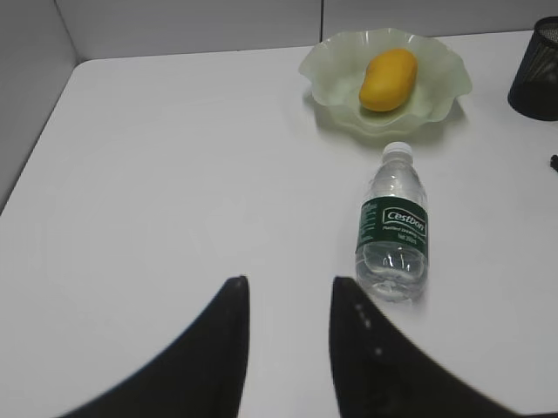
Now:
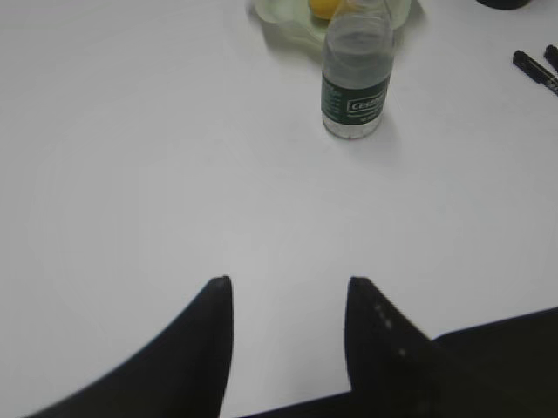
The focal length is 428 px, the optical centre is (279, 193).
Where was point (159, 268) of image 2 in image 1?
[189, 306]
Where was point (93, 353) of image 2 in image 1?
[111, 378]
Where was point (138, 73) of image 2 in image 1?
[200, 136]
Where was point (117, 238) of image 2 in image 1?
[155, 272]
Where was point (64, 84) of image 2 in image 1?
[136, 137]
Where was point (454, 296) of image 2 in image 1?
[483, 378]
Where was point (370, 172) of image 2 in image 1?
hidden
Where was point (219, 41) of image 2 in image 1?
[275, 118]
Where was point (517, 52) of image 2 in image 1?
[554, 156]
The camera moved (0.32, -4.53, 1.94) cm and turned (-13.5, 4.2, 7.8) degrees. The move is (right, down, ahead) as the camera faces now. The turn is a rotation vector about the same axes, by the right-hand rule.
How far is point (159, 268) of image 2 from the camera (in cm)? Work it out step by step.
Match in image 1: (189, 306)
Lens distortion: small
Corrected for the turn = (189, 306) rotated by (13.5, -4.2, -7.8) degrees = (169, 217)
Shift in y = 217 − 268 = -51 px
Pixels from centre = 217 − 193 = 24 px
Depth = (focal length × move down − pixels from centre × move ahead) ÷ shift = (428 × (-4.53) − 24 × 1.94) ÷ (-51) = (-1938.84 − 46.56) ÷ (-51) = -1985.4 ÷ (-51) = 38.9 cm
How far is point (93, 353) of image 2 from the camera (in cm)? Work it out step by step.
Match in image 1: (111, 378)
Lens distortion: small
Corrected for the turn = (111, 378) rotated by (13.5, -4.2, -7.8) degrees = (107, 293)
Shift in y = 293 − 353 = -60 px
Pixels from centre = 293 − 193 = 100 px
Depth = (focal length × move down − pixels from centre × move ahead) ÷ shift = (428 × (-4.53) − 100 × 1.94) ÷ (-60) = (-1938.84 − 194) ÷ (-60) = -2132.84 ÷ (-60) = 35.5 cm
